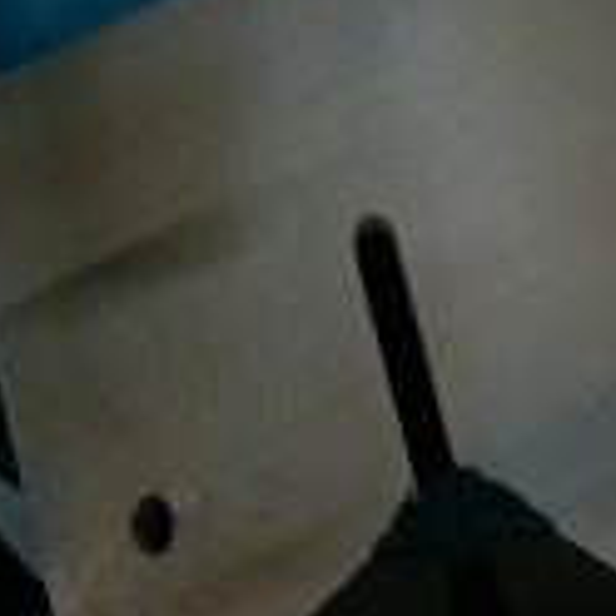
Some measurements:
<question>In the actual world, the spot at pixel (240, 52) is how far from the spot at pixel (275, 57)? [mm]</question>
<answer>6</answer>
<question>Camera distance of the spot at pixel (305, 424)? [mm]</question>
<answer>134</answer>
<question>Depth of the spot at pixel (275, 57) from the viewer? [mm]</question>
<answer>143</answer>
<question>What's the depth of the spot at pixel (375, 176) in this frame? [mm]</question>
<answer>138</answer>
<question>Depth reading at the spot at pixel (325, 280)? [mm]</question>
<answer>137</answer>
